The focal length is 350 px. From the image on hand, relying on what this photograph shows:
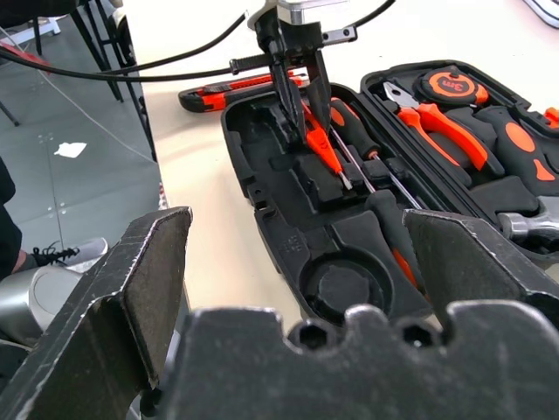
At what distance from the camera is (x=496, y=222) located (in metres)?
0.25

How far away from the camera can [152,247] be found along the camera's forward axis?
70 mm

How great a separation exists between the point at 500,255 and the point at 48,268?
1.417ft

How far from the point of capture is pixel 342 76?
0.42m

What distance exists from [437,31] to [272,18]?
35.0cm

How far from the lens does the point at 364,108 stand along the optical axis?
33.0 cm

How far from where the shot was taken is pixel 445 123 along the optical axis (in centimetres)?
31.3

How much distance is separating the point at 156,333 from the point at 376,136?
0.28m

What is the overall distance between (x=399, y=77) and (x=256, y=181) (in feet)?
0.71

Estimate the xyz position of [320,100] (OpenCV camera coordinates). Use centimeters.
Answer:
(3.6, -9.3, 30.0)

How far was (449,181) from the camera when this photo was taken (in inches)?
10.47

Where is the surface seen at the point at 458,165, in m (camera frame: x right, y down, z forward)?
(0.145, -0.034, 0.279)

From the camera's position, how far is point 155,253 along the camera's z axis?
0.07 metres

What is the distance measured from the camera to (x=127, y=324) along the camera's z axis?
0.06m

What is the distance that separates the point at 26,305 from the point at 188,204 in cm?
20.7

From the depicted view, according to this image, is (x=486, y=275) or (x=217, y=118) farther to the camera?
(x=217, y=118)

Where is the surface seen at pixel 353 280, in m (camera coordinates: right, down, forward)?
(0.048, 0.046, 0.223)

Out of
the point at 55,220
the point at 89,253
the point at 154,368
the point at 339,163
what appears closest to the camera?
the point at 154,368

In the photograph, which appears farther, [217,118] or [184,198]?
[217,118]

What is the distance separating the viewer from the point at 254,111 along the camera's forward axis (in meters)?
0.34

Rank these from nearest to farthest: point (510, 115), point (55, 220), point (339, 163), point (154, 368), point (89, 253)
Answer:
point (154, 368) → point (339, 163) → point (510, 115) → point (89, 253) → point (55, 220)

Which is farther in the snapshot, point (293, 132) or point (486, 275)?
point (293, 132)

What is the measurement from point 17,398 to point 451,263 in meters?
0.08
